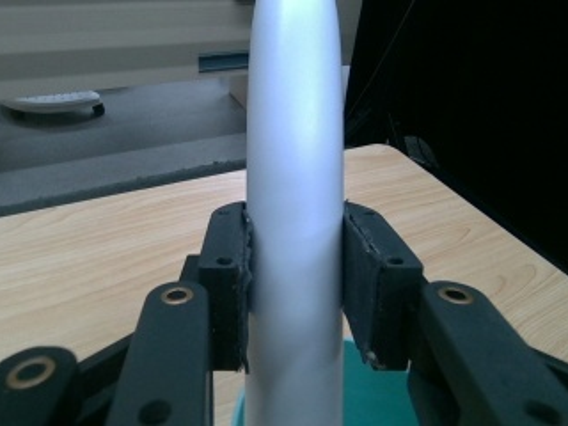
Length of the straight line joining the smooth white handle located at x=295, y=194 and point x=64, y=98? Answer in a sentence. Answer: The distance is about 172.1 cm.
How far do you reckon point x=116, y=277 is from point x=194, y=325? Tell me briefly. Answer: About 28.3 cm apart.
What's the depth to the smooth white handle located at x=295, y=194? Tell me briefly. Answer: Approximately 8.6 cm.
